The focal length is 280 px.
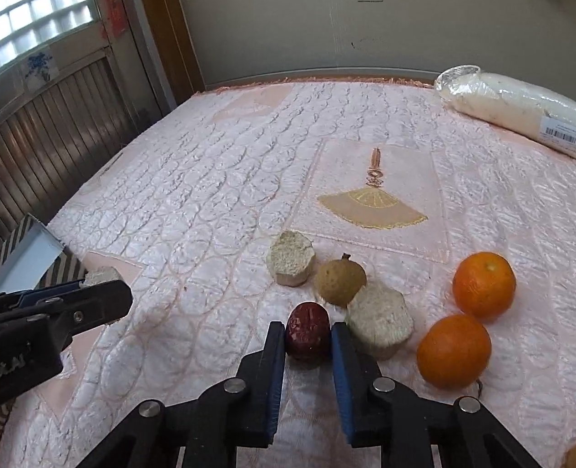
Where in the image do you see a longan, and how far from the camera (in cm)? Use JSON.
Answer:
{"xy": [340, 280], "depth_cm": 12.7}

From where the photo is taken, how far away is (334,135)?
27.1cm

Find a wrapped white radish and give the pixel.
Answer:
(541, 119)

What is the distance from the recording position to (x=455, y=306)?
12.2cm

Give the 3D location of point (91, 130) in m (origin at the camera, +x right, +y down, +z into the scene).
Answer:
(-0.423, -0.232, 0.467)

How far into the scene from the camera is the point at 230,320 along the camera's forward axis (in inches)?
5.64

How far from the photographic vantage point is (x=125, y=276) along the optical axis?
0.603ft

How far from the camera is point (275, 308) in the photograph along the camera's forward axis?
14.3 cm

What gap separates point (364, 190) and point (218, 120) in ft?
0.893

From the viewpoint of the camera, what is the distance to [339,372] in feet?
0.297

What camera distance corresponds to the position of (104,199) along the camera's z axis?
0.290 m

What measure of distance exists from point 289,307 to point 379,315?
0.049 m

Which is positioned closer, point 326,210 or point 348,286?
point 348,286

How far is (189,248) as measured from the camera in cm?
18.9

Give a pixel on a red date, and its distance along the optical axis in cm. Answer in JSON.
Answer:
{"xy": [308, 332], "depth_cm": 11.1}

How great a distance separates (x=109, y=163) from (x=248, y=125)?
250 millimetres

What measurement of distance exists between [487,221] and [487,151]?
11.3 cm

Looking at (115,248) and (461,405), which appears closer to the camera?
(461,405)

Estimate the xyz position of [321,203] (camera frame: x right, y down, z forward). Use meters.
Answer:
(0.024, -0.022, 0.198)
